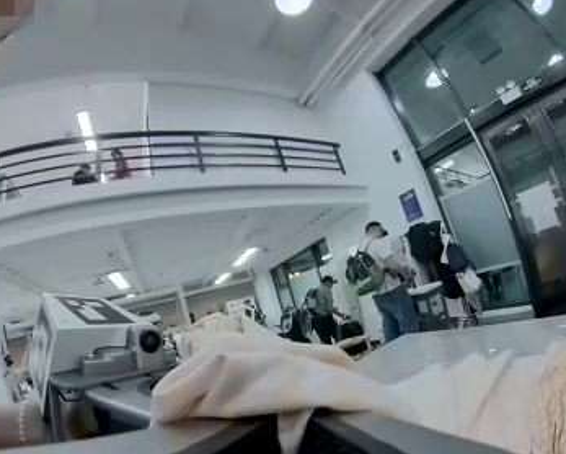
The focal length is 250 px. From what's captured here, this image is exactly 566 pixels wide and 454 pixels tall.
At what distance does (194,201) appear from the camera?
2.77 metres

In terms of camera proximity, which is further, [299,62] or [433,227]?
[299,62]

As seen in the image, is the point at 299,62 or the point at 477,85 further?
the point at 299,62

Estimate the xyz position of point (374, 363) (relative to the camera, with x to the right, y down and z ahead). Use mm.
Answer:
(381, 551, 874)

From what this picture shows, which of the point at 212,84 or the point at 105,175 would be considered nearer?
the point at 105,175

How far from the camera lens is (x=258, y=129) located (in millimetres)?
3949

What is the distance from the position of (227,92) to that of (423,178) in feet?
11.19

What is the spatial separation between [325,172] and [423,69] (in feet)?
7.52

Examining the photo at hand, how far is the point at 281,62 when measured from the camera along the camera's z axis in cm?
454.2

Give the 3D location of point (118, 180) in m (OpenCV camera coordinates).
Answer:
(-1.785, -0.567, 2.471)

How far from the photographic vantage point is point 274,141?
3.88 meters

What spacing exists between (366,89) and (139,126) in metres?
3.55

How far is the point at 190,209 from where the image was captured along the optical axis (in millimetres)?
2706

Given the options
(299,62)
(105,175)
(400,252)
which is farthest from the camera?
(299,62)

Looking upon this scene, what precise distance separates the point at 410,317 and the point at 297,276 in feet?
11.01

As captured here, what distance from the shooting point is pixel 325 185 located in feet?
12.11

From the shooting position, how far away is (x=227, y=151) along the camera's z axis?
3470mm

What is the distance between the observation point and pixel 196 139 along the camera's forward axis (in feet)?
10.77

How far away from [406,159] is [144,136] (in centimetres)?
362.8

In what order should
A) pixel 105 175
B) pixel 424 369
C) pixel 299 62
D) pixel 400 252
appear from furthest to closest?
pixel 299 62 → pixel 400 252 → pixel 105 175 → pixel 424 369

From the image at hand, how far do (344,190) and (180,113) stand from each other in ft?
9.02

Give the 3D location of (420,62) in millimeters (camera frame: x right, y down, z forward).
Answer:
(2086, -2681, 3387)

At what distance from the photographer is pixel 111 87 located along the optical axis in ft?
10.70
